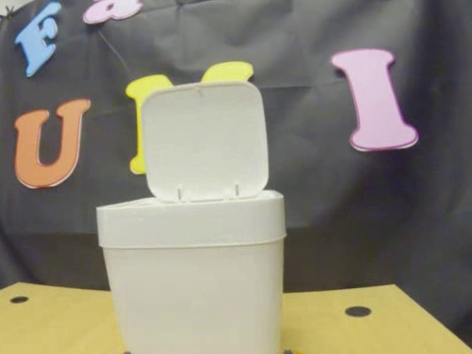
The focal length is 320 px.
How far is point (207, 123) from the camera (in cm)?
44.5
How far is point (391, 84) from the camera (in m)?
0.579
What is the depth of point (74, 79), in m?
0.826
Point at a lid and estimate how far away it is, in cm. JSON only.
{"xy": [204, 130], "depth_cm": 44.9}
